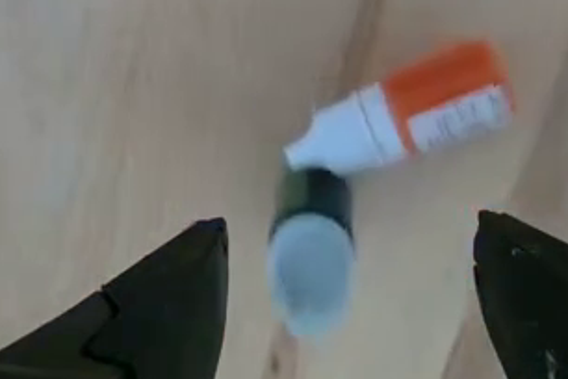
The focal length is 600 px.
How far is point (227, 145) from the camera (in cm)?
16.7
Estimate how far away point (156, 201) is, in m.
0.173
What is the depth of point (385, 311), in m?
0.183
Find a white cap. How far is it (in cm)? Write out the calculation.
Pixel: (312, 255)
Edges: (310, 214), (310, 335)
Span in the image = 335 - 214 = 121 px
Actual span ≈ 2.5 cm
Distance = focal length * actual span / span in the image = 600 * 2.5 / 121 = 12.4 cm
